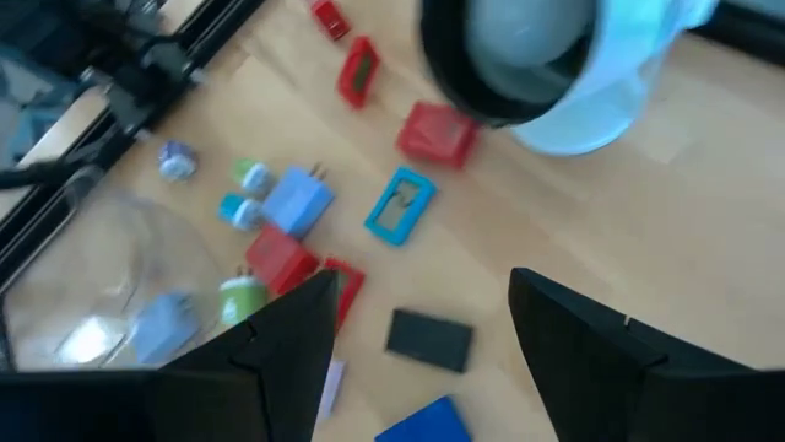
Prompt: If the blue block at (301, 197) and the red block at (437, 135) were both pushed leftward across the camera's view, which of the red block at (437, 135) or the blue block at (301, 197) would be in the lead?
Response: the blue block

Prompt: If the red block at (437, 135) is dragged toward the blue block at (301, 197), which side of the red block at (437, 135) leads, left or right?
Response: left

